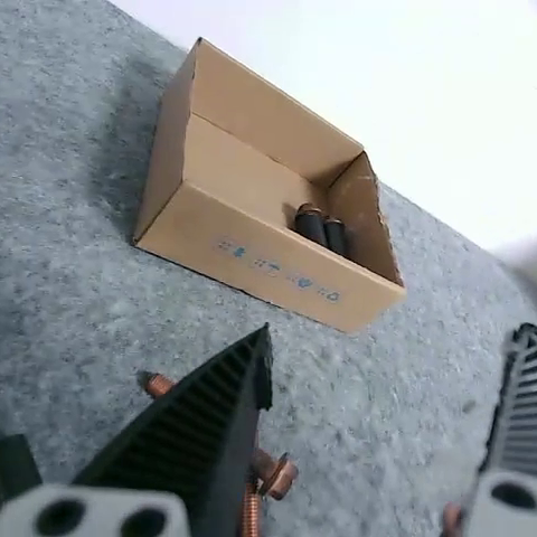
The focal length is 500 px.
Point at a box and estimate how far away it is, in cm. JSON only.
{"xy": [265, 229], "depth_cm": 25.1}
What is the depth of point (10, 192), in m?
0.229
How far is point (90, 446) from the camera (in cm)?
18.7
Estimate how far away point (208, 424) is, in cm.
9.7
